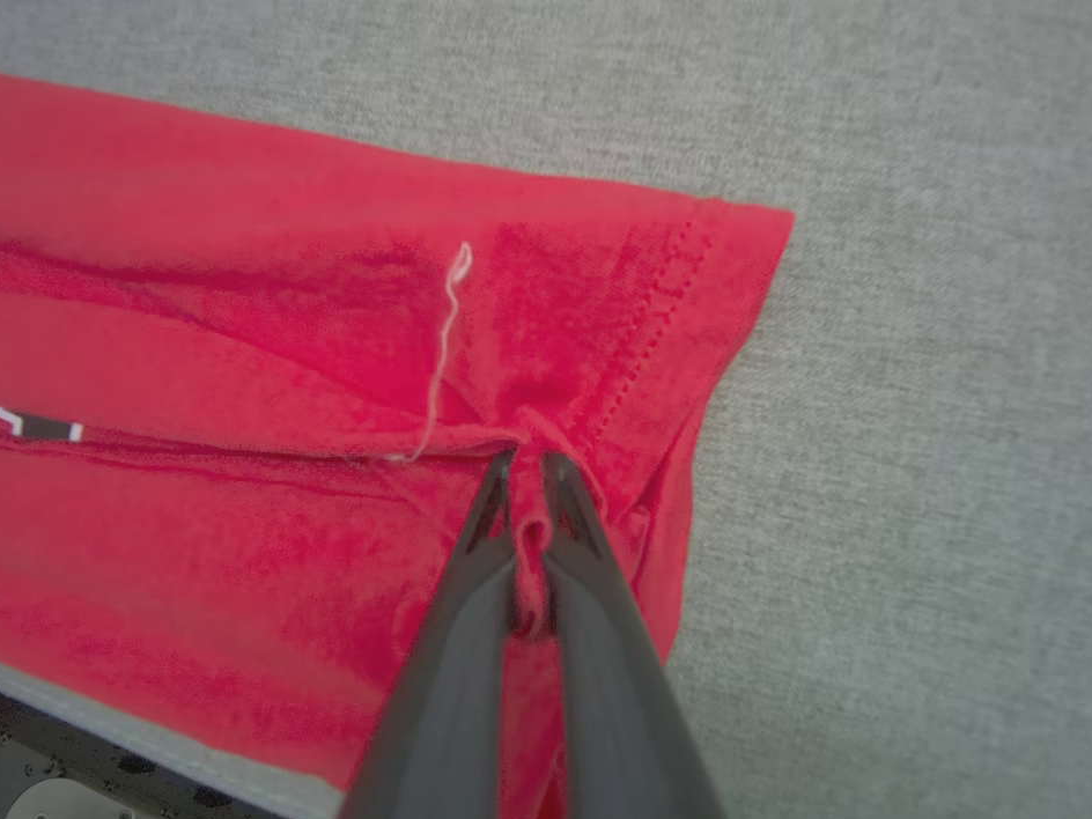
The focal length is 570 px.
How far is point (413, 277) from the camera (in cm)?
11.1
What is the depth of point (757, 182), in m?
0.116
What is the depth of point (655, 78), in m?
0.122
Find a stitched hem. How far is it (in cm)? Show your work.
Position in the image: (662, 312)
Edge pixels: (635, 339), (720, 377)
Span in pixels = sqrt((720 - 635)^2 + (377 - 339)^2) = 93 px
Real span: about 1.8 cm
Depth = focal length * real span / span in pixels = 570 * 1.8 / 93 = 11.0 cm
